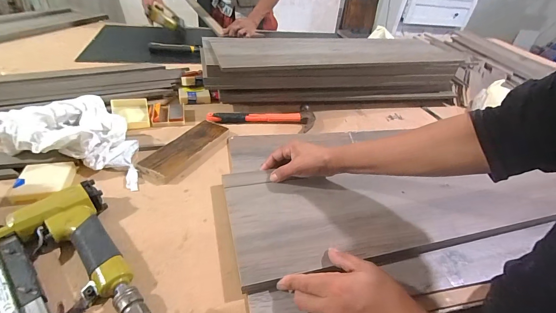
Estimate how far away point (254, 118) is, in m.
0.63
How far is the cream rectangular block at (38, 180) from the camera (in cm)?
42.1
